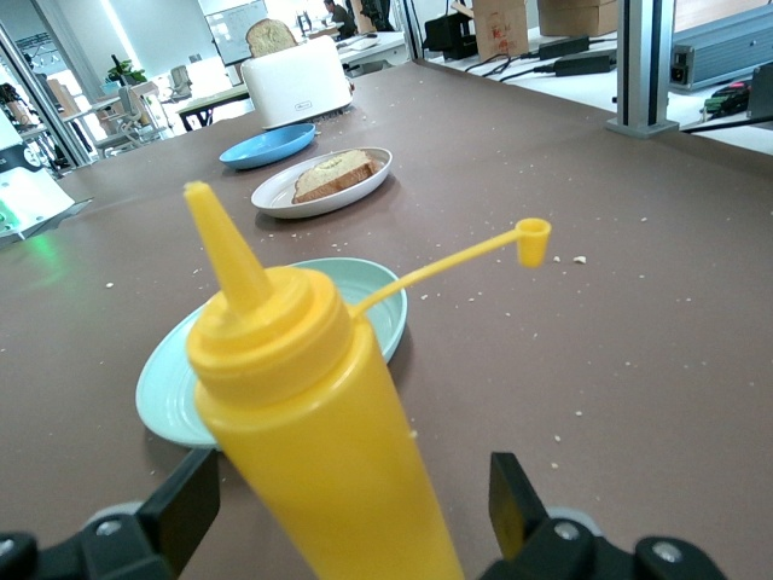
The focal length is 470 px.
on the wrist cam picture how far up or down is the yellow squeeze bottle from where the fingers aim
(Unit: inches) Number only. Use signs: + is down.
-1.7

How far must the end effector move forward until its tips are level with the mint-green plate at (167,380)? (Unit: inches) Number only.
6.9

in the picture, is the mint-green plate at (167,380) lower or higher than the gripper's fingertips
higher

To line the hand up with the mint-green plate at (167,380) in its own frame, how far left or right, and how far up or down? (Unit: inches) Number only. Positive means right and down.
(-5.9, 1.0)

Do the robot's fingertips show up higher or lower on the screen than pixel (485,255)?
lower

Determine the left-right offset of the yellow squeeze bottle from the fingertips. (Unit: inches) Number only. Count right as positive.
-0.4

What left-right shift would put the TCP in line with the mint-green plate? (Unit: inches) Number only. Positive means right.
-5.9

